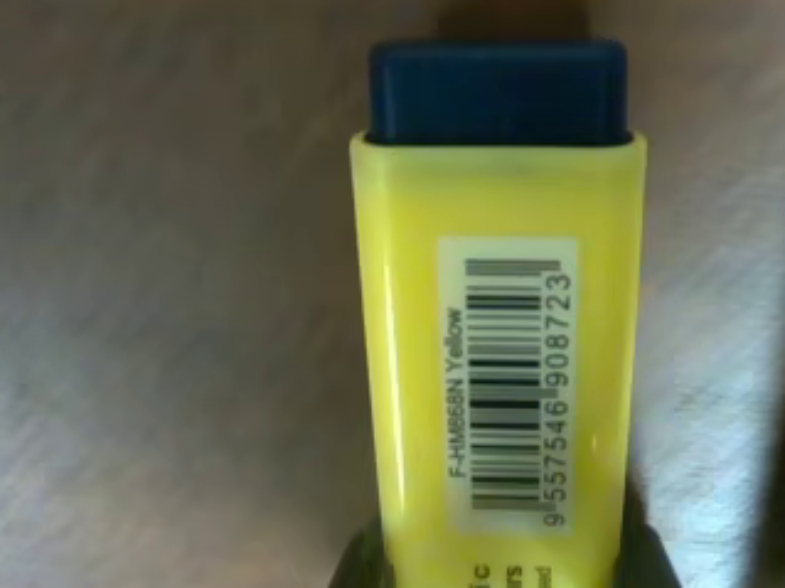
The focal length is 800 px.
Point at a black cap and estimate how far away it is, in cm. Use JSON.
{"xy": [463, 92], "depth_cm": 6.0}
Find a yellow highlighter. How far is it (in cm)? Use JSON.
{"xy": [498, 156], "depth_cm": 6.0}
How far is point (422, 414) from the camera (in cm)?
6.7
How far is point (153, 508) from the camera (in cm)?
10.0
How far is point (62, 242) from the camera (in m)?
0.087
